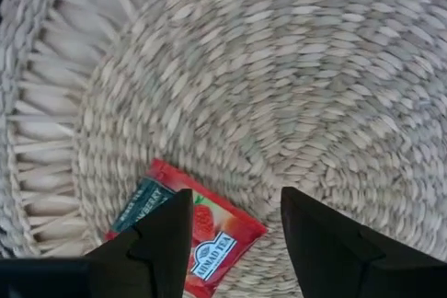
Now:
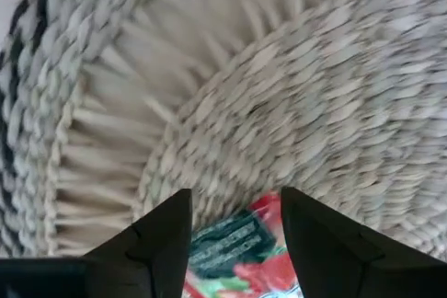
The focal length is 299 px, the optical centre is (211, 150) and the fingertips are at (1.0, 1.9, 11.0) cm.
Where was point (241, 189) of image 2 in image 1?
[141, 165]
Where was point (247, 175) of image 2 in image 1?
[138, 153]
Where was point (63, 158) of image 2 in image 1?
[20, 183]
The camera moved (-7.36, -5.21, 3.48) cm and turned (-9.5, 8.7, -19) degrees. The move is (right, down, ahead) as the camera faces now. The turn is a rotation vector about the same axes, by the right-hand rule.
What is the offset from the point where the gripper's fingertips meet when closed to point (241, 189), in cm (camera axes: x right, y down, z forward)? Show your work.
Match in image 1: (141, 165)
Lens distortion: small
With the camera's turn undone = (141, 165) rotated by (9.5, -8.7, 19) degrees = (98, 83)
Shift in x = 98 − 241 = -143 px
Pixels from centre = 98 − 211 = -113 px
Depth = (focal length × move right − pixels from centre × move ahead) / shift = (299 × (-7.36) − (-113) × 3.48) / (-143) = (-2200.64 − (-393.24)) / (-143) = -1807.4 / (-143) = 12.6 cm
Right of the camera = (x − centre x) × depth / focal length = (241 − 211) × 12.6 / 299 = 1.3 cm
Down from the camera = (y − centre y) × depth / focal length = (189 − 150) × 12.6 / 299 = 1.6 cm
Offset = (right, down, depth) − fingertips = (1.3, 1.6, 12.6) − (1.0, 1.9, 11.0) = (0.3, -0.3, 1.6) cm
If I closed now, would that point be between the fingertips? no
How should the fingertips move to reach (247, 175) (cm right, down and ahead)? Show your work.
Match in image 1: (138, 153)
Lens distortion: small
With the camera's turn undone = (138, 153) rotated by (9.5, -8.7, 19) degrees = (98, 69)
Shift in x = 98 − 247 = -149 px
Pixels from centre = 98 − 211 = -113 px
Depth = (focal length × move right − pixels from centre × move ahead) / shift = (299 × (-7.36) − (-113) × 3.48) / (-149) = (-2200.64 − (-393.24)) / (-149) = -1807.4 / (-149) = 12.1 cm
Right of the camera = (x − centre x) × depth / focal length = (247 − 211) × 12.1 / 299 = 1.5 cm
Down from the camera = (y − centre y) × depth / focal length = (175 − 150) × 12.1 / 299 = 1.0 cm
Offset = (right, down, depth) − fingertips = (1.5, 1.0, 12.1) − (1.0, 1.9, 11.0) = (0.5, -0.9, 1.1) cm
If I closed now, would that point be between the fingertips? maybe
